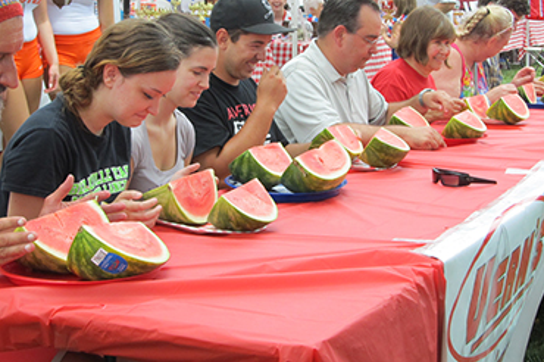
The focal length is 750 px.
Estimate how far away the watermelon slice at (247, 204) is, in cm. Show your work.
Edge pixels: (213, 225), (271, 196)
Actual size ≈ 18.8 cm
Apparent size = √((271 − 213)² + (225 − 196)²) = 65 px
Depth = focal length × actual size ÷ apparent size = 750 × 18.8 ÷ 65 = 216.9 cm
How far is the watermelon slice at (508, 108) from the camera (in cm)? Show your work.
Edge pixels: (486, 112), (529, 112)
Actual size ≈ 25.0 cm
Apparent size = 529 − 486 = 43 px
Depth = focal length × actual size ÷ apparent size = 750 × 25.0 ÷ 43 = 436.0 cm
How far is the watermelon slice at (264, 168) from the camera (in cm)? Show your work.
Edge pixels: (230, 163), (290, 163)
Actual size ≈ 21.9 cm
Apparent size = 290 − 230 = 60 px
Depth = focal length × actual size ÷ apparent size = 750 × 21.9 ÷ 60 = 273.8 cm
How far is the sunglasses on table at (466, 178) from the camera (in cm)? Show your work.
Edge pixels: (432, 176), (496, 183)
Actual size ≈ 24.2 cm
Apparent size = √((496 − 432)² + (183 − 176)²) = 64 px
Depth = focal length × actual size ÷ apparent size = 750 × 24.2 ÷ 64 = 283.6 cm
